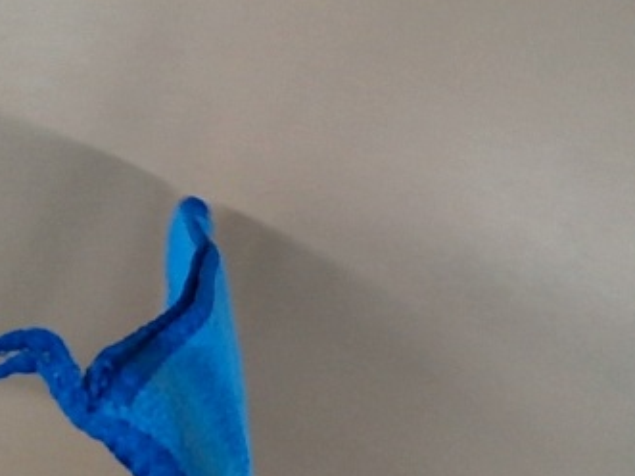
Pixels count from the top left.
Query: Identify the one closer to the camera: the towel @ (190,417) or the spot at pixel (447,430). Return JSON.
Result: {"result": "towel @ (190,417)"}
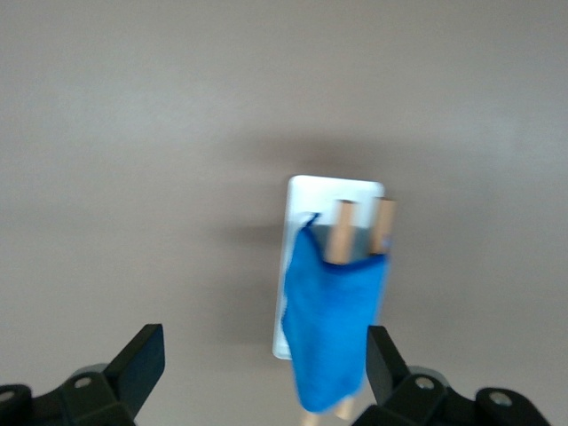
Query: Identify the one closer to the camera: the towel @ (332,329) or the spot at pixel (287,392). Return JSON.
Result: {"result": "towel @ (332,329)"}
